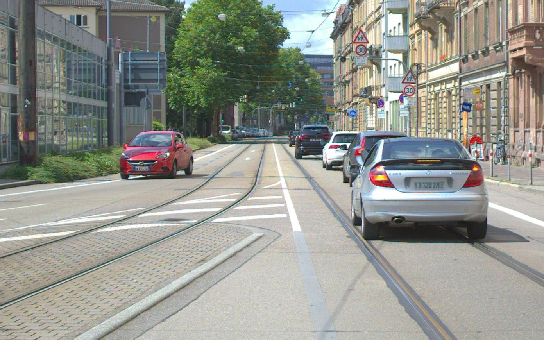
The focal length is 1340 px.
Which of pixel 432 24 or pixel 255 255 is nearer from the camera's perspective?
pixel 255 255

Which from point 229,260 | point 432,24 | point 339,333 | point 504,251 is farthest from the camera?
point 432,24

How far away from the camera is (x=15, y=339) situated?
9.82 m

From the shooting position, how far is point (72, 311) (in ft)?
37.2

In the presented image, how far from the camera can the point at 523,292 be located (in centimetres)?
1251

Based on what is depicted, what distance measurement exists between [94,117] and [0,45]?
26.0 metres

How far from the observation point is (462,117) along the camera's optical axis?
232 ft

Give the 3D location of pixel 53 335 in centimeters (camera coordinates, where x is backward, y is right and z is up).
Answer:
(-1009, -164, -123)

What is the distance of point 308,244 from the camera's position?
17.6 metres

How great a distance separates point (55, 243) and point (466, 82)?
51.3 m

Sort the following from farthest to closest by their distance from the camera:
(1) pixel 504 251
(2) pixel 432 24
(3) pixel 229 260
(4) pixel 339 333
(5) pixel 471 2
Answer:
(2) pixel 432 24 → (5) pixel 471 2 → (1) pixel 504 251 → (3) pixel 229 260 → (4) pixel 339 333

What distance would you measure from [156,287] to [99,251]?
391 centimetres

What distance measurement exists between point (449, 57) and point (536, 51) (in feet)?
100

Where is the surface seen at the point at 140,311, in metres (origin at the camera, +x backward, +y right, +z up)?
(-11.15, -1.09, -1.16)

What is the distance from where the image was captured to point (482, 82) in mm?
61923

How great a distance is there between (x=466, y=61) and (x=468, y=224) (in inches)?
2024

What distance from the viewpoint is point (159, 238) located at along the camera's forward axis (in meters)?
18.5

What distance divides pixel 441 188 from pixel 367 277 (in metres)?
3.85

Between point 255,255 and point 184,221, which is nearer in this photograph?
point 255,255

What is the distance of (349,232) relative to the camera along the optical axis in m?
19.7

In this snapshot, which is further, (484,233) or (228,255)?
(484,233)

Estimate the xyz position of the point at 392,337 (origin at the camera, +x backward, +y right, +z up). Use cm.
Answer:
(-999, 90, -124)

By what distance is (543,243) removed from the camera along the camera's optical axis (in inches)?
716
